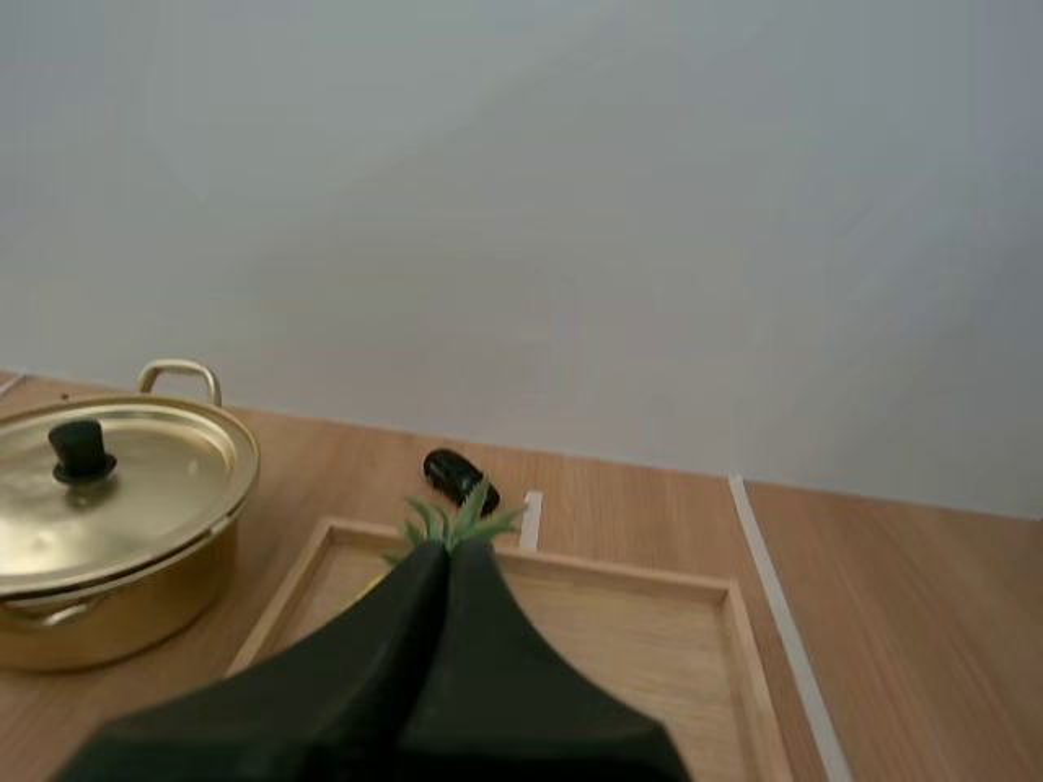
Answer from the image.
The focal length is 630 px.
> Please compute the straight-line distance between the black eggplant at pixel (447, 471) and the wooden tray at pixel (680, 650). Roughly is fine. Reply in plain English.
The wooden tray at pixel (680, 650) lies at a distance from the black eggplant at pixel (447, 471) of about 20 centimetres.
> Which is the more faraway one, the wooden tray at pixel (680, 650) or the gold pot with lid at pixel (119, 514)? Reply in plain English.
Comparing the wooden tray at pixel (680, 650) with the gold pot with lid at pixel (119, 514), the object at greater depth is the wooden tray.
